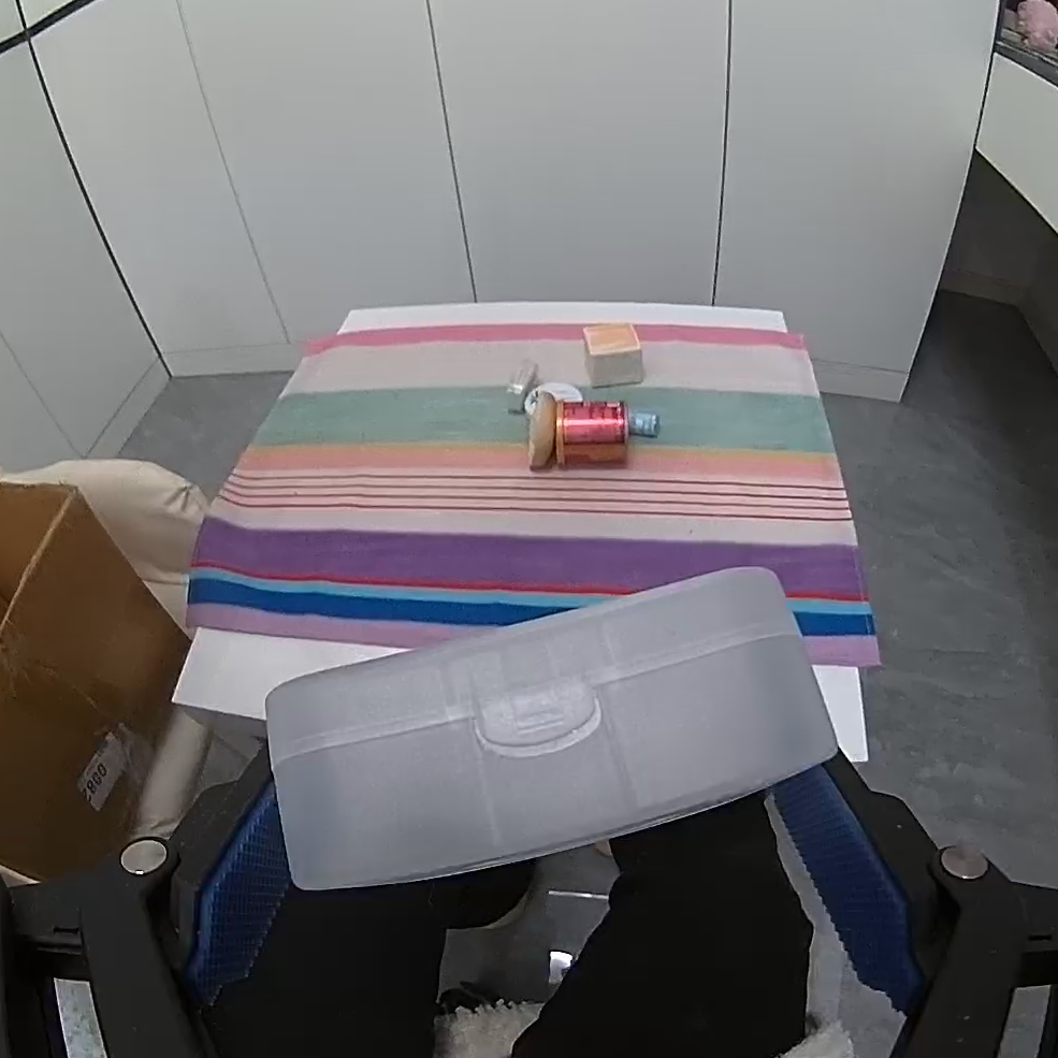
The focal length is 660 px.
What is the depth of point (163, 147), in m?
1.000
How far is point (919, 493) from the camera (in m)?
1.123
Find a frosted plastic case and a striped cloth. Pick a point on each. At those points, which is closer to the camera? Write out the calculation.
Frosted plastic case: pixel (625, 714), depth ~ 8.5 cm
Striped cloth: pixel (386, 511), depth ~ 58.3 cm
Compare the depths: 8.5 < 58.3
Answer: frosted plastic case
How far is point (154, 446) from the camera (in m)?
1.381
